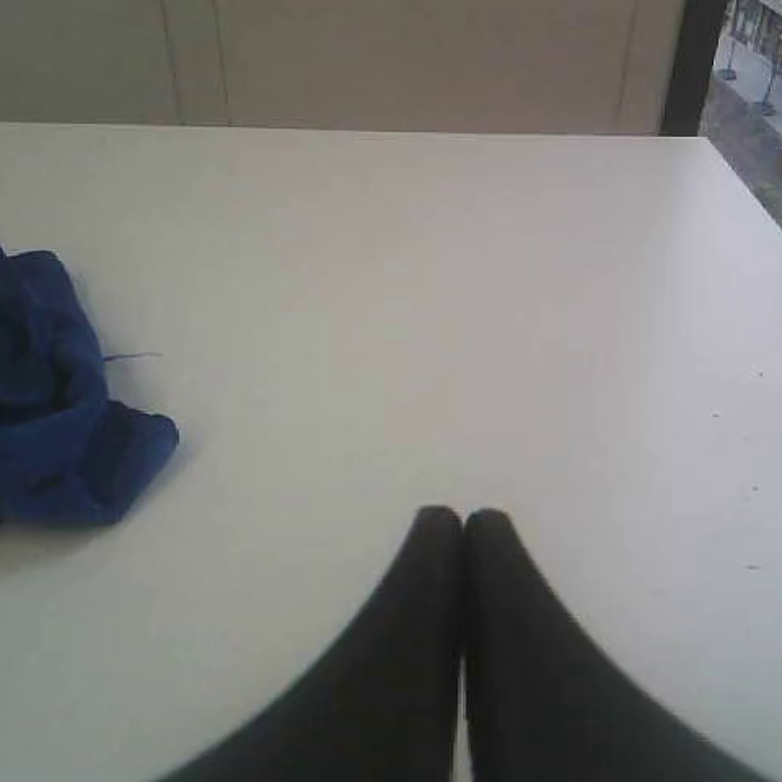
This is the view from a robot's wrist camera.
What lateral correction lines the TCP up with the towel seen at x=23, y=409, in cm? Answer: About 19.4 cm left, I think.
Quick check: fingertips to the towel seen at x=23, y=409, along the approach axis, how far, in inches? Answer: 9.2 in ahead.
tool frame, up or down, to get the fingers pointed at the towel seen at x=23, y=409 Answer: Move down.
